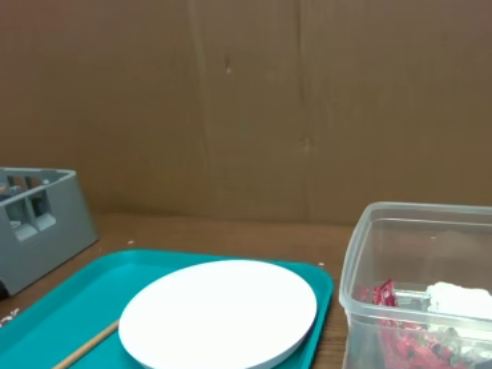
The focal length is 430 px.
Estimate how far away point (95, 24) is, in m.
0.601
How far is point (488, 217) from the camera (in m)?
0.395
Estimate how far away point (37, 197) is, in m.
0.540
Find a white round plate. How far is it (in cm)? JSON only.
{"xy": [216, 321], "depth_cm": 41.8}
